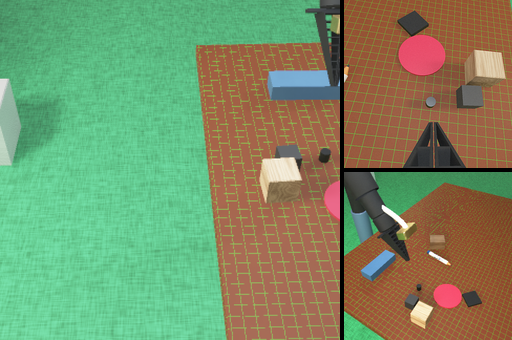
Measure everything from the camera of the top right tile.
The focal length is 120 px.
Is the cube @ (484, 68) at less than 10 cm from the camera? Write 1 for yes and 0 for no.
0
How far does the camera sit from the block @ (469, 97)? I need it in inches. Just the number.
7.4
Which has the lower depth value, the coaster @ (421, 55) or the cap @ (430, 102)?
cap
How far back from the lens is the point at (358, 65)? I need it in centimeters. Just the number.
23.2
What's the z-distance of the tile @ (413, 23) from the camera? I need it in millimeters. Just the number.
265
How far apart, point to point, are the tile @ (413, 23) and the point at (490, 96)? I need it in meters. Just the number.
0.225
